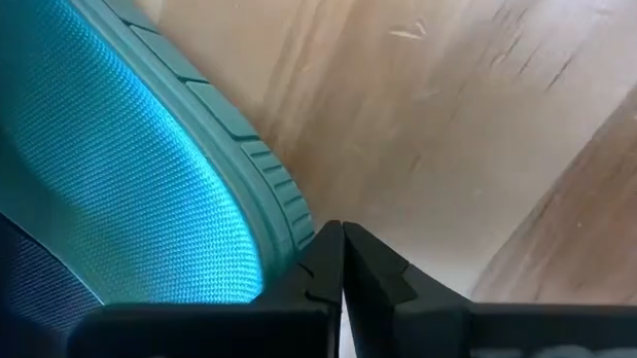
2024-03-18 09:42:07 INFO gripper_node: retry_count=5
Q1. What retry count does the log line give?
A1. The log line gives a retry count of 5.

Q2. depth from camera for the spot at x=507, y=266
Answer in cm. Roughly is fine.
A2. 10

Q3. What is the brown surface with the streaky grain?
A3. A wooden or wood-look surface

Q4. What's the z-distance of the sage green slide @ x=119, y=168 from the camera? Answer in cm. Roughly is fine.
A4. 11

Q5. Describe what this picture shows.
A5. A close view of a blue-green object with a bumpy textured inside and a grooved rim, resting on a brown wood-look surface, with black gripper parts along the bottom.

